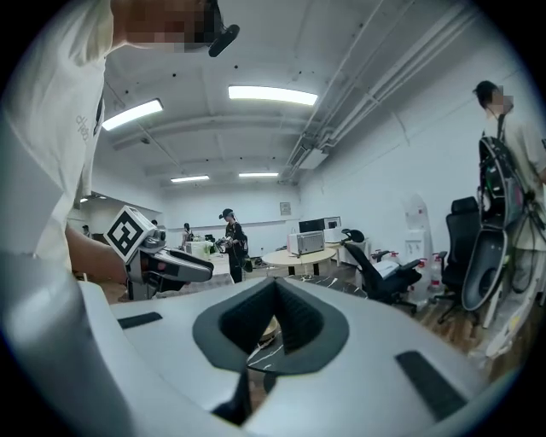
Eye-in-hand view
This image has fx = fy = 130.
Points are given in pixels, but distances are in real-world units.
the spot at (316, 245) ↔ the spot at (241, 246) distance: 4.0 ft
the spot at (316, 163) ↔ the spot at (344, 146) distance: 3.0 ft
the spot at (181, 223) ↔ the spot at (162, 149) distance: 10.4 ft
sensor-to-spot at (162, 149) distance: 7.0 ft
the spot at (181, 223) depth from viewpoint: 14.7 ft
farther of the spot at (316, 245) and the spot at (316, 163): the spot at (316, 163)
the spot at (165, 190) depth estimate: 14.3 ft
